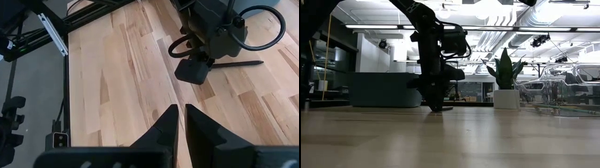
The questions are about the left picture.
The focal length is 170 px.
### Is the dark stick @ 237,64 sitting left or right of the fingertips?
Right.

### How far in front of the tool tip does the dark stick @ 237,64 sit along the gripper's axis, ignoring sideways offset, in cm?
Approx. 31.2 centimetres.

